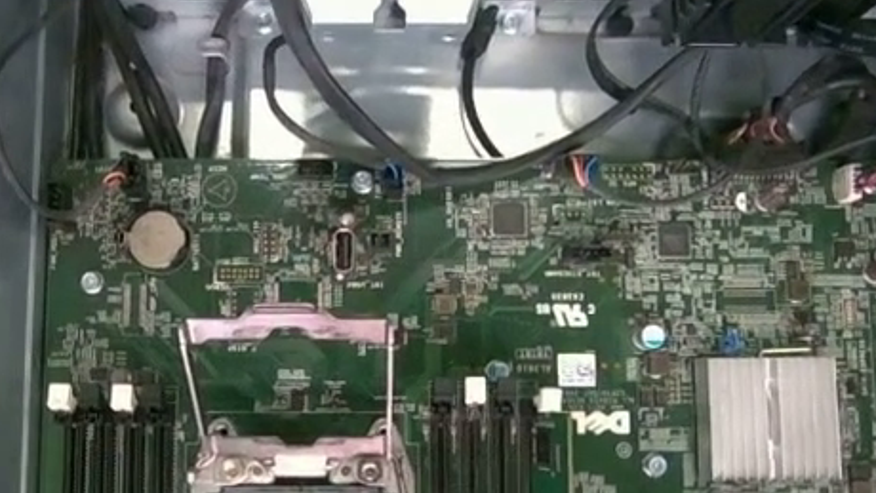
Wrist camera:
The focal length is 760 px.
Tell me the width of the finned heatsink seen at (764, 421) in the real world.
0.045 metres.
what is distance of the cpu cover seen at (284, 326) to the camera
0.220 metres.
